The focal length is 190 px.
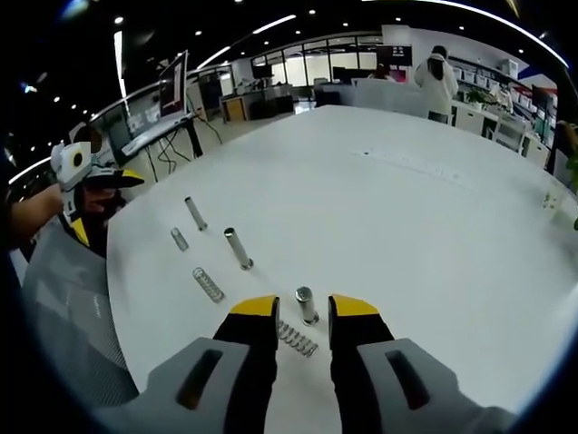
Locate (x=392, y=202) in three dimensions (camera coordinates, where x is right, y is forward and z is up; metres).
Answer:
(0.158, 0.265, 0.021)

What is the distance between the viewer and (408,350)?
0.046m

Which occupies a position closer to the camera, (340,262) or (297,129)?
(340,262)

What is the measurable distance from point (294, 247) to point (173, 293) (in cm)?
17.1

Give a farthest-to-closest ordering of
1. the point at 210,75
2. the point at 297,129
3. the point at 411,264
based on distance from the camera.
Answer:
1. the point at 210,75
2. the point at 297,129
3. the point at 411,264

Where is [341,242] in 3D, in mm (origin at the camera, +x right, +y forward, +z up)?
(64, 226, -32)

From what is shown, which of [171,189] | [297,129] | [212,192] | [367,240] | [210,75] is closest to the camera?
[367,240]

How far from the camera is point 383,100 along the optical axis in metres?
0.848

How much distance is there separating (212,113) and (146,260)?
5.913 meters

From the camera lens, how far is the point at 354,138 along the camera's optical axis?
498 mm

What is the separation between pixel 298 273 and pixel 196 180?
38.5 cm

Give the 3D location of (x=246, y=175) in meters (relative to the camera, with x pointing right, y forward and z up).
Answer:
(-0.094, 0.411, 0.091)

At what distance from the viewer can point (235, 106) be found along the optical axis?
4371mm

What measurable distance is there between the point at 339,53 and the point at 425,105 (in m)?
5.036

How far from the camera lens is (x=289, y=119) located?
0.803 m

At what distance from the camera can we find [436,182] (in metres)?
0.285

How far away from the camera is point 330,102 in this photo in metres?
3.778

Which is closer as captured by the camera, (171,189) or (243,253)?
(243,253)

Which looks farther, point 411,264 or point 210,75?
point 210,75

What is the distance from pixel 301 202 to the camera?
0.994 ft

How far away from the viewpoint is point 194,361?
4.7 centimetres

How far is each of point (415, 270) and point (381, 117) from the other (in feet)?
2.471

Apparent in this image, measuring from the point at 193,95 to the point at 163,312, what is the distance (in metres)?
6.163
